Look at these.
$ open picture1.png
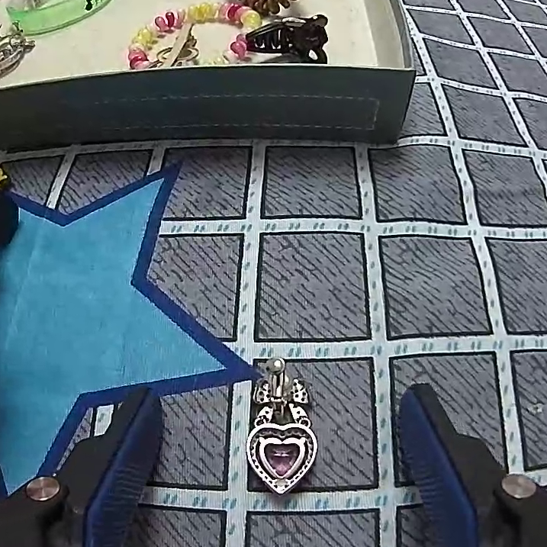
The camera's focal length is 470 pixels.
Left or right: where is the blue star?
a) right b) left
b) left
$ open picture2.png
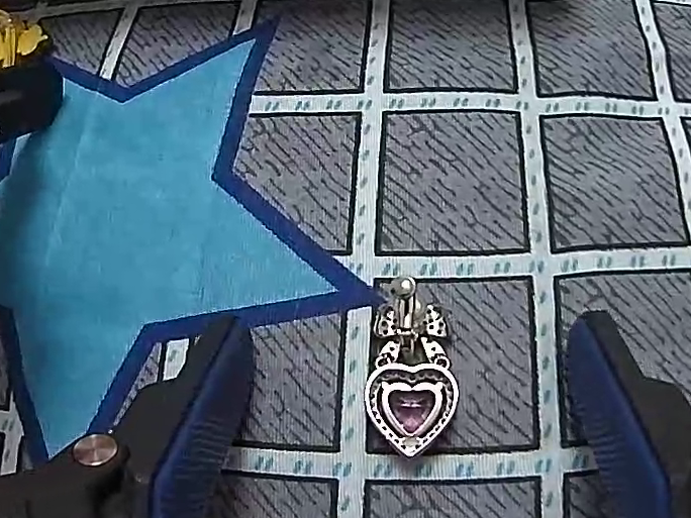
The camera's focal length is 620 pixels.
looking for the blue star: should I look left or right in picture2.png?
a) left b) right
a) left
